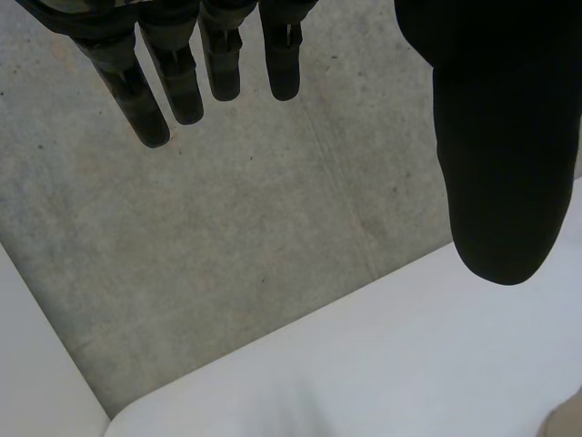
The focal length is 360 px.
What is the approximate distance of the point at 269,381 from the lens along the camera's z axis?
53.6 centimetres

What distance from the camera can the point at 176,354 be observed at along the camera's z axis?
0.661 m

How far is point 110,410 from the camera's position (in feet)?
2.123

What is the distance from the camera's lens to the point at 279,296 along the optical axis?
2.244 ft

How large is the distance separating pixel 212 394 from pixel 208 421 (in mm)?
61

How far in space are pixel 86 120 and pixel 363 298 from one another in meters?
0.567

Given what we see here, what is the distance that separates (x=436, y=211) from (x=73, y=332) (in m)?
0.719

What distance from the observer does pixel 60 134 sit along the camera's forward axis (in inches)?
22.63

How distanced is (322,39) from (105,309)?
614mm

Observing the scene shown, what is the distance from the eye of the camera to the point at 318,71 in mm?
637

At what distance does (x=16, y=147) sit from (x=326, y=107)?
20.37 inches

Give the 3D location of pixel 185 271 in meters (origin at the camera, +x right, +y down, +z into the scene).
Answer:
(-0.191, 0.091, 0.645)

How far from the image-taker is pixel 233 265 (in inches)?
25.95

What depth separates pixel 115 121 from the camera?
58.7 centimetres

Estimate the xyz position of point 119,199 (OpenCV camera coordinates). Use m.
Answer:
(-0.294, -0.037, 0.607)

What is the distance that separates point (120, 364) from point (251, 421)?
0.314 m

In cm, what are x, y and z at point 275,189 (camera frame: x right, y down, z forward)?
(-3.1, -5.8, 65.3)

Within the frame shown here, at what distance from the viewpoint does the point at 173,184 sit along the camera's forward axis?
619 millimetres
